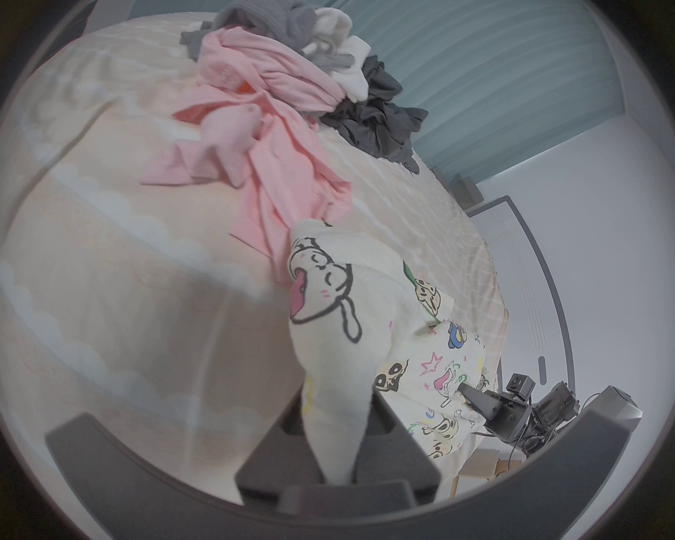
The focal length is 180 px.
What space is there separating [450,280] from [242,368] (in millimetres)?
473

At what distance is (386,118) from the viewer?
273 millimetres

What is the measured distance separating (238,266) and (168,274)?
0.041 m

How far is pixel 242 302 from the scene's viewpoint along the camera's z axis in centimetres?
10.1

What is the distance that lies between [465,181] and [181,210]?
196.8 centimetres

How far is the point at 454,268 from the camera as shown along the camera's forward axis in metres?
0.490

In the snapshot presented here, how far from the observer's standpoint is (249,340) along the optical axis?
96 mm

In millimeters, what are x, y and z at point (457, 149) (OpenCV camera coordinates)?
(982, -981, 1136)

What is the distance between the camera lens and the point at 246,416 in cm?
7.8

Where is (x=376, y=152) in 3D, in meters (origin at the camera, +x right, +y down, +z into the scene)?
(0.085, -0.253, 0.343)

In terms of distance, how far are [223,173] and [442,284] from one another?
1.339ft

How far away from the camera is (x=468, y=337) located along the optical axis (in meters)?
0.173

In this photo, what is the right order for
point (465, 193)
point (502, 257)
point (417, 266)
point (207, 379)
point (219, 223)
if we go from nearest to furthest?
1. point (207, 379)
2. point (219, 223)
3. point (417, 266)
4. point (502, 257)
5. point (465, 193)

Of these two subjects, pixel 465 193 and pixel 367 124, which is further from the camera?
pixel 465 193

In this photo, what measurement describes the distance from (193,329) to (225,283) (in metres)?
0.032

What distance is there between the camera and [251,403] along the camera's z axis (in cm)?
8.4

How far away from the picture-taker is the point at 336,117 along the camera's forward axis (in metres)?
0.260

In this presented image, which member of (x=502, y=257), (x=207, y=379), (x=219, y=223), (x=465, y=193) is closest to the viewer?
(x=207, y=379)

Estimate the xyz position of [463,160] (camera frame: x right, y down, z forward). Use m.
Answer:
(1.102, -0.949, 1.225)

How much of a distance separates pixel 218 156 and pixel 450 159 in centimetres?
177.9

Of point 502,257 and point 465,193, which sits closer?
point 502,257

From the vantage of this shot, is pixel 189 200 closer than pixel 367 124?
Yes

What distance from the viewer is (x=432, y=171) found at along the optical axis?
1381 millimetres
